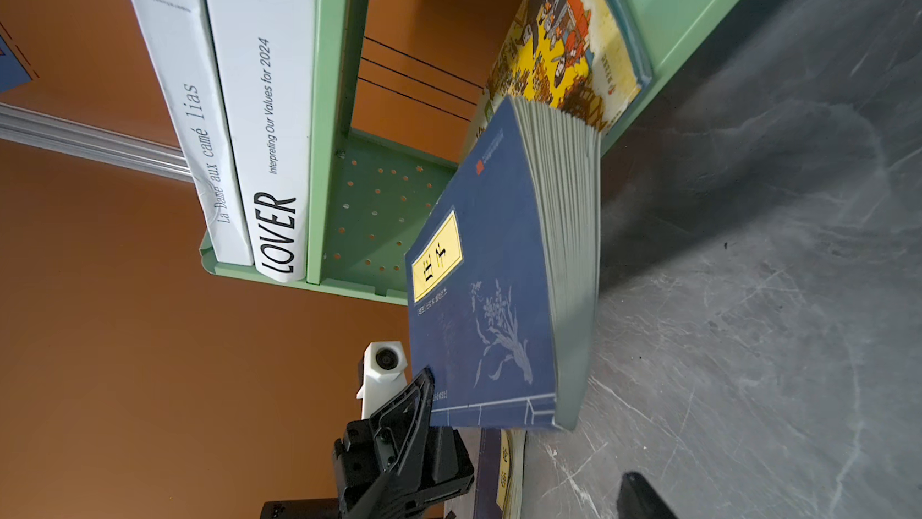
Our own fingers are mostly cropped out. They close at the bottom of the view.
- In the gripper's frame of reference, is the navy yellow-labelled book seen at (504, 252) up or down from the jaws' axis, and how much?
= up: 2.3 centimeters
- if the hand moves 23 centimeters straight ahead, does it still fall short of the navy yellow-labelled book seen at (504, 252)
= no
